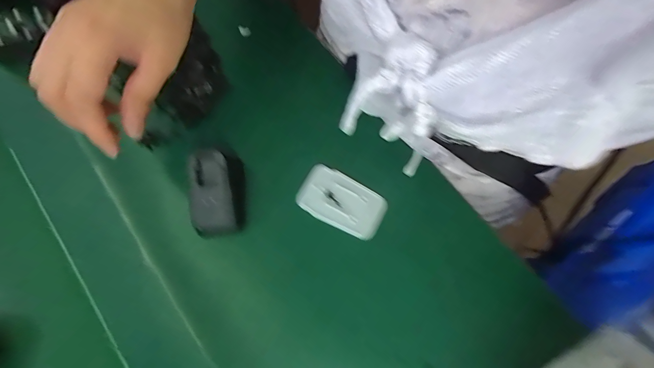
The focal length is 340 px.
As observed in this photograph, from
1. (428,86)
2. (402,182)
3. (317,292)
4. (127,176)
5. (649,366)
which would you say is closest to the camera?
(428,86)

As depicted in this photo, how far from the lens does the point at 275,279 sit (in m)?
0.334

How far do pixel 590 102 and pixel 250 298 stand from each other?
294mm

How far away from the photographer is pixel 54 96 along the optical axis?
0.209 m

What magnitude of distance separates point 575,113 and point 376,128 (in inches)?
9.41

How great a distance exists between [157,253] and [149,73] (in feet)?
0.501

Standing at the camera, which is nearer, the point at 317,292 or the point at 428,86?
the point at 428,86

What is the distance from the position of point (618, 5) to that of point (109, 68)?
25.8 centimetres

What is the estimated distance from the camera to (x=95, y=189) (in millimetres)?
413

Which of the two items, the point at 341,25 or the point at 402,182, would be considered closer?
the point at 341,25

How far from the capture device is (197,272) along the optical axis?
1.012 ft

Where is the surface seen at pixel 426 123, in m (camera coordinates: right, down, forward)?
(0.054, -0.033, 0.181)

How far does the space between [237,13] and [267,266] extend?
0.262m

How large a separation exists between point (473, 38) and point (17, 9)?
1.313 feet

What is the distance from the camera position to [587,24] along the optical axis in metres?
0.131

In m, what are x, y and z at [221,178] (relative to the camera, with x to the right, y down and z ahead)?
(-0.084, -0.004, 0.268)

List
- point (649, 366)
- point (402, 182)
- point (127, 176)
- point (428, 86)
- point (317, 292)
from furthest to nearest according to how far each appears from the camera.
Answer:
point (402, 182) → point (317, 292) → point (127, 176) → point (649, 366) → point (428, 86)

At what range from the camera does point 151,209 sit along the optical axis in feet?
0.983

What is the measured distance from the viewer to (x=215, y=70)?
1.097ft

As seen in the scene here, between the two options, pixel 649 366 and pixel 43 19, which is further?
pixel 43 19

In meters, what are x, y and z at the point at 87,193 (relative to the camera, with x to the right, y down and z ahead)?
(-0.288, 0.011, 0.405)

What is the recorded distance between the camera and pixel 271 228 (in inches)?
13.82

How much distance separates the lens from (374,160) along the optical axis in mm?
382
